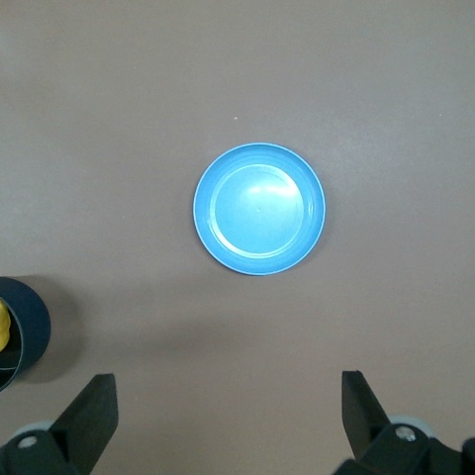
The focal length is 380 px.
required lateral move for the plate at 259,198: right
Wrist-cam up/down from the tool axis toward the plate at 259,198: up
